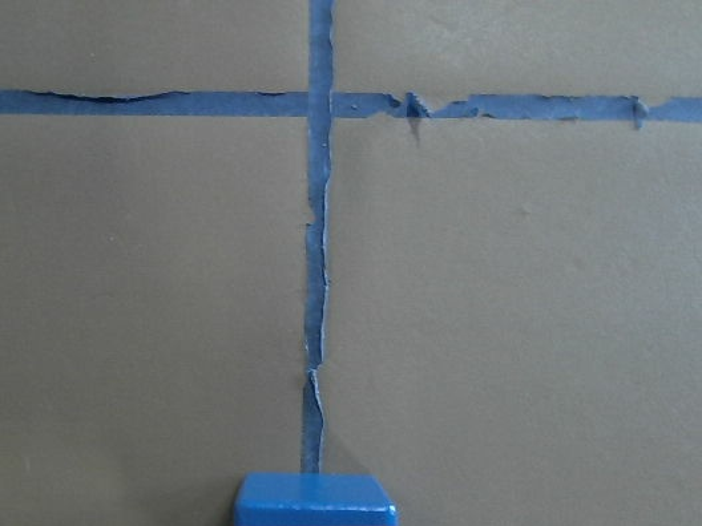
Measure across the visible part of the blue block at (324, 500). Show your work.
Actual size: about 4.9 cm
Endpoints: (235, 500), (390, 500)
Size in pixels = 390 - 235 = 155 px
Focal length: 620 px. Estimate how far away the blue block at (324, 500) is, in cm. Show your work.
Depth = focal length * actual size / size in pixels = 620 * 4.9 / 155 = 19.6 cm
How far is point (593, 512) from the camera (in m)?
0.236
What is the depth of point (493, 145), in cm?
24.3
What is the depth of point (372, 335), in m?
0.240
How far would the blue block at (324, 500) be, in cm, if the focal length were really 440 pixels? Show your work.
Depth = focal length * actual size / size in pixels = 440 * 4.9 / 155 = 13.9 cm
